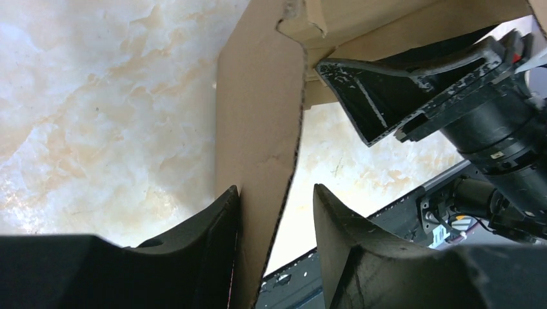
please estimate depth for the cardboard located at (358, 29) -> About 19.3 cm.
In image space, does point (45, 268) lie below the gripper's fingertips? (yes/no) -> Yes.
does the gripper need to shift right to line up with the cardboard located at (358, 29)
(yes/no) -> Yes.
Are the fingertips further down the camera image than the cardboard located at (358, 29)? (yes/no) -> Yes.
